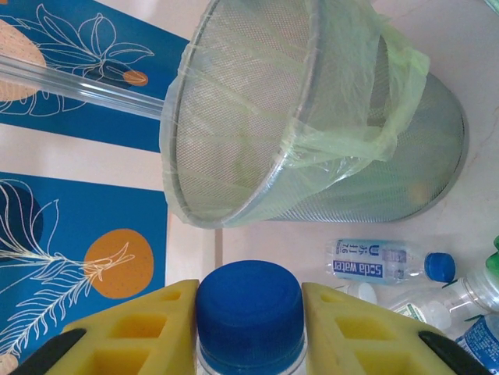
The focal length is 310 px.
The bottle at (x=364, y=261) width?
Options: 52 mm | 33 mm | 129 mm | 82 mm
52 mm
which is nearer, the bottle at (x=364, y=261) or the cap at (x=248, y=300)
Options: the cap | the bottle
the cap
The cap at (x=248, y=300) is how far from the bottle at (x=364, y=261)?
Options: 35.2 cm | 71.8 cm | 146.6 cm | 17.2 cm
35.2 cm
